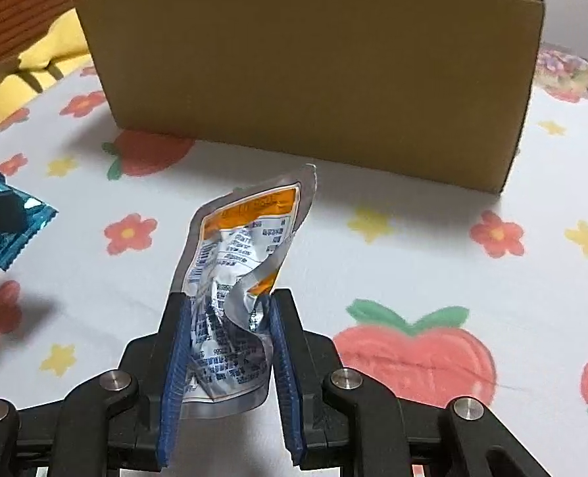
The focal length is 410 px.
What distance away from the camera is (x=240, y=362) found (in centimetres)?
11.0

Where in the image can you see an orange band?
(252, 209)

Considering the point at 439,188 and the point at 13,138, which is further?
the point at 13,138

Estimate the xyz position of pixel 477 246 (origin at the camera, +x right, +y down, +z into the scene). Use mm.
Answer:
(101, 6, 205)

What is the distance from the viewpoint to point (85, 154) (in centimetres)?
29.2

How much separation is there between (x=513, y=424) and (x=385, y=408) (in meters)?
0.113

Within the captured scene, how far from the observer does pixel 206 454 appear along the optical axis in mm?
142

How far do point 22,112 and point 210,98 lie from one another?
0.890 feet

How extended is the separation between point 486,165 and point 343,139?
90 mm

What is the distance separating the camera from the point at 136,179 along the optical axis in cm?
26.3

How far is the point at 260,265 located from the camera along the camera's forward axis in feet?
0.386

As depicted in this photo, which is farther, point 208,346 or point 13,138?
point 13,138

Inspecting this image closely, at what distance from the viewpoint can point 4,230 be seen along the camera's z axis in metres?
0.138

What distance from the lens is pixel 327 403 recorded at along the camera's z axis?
7.7cm

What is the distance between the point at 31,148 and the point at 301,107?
10.04 inches

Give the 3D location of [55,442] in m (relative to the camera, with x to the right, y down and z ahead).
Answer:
(-0.038, 0.036, 0.053)

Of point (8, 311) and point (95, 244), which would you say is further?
point (95, 244)

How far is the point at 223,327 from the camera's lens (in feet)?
0.367
